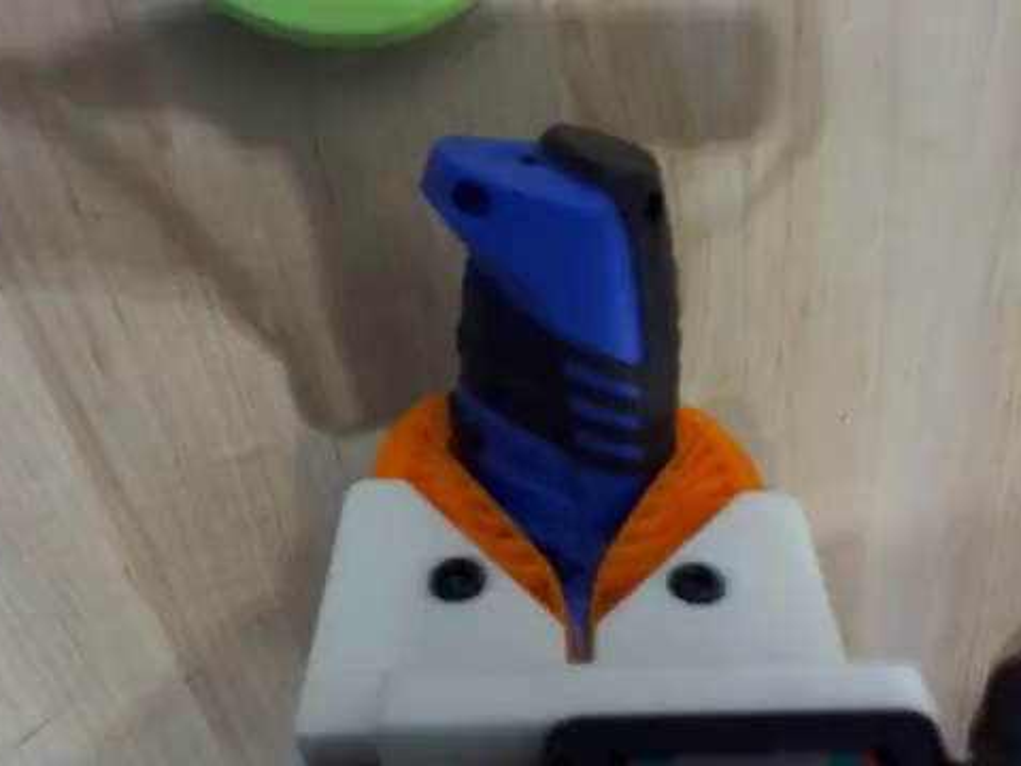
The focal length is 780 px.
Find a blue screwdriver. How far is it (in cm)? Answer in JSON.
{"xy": [558, 320], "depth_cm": 15.0}
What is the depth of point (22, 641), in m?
0.21
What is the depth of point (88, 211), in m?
0.18
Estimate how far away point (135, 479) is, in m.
0.20
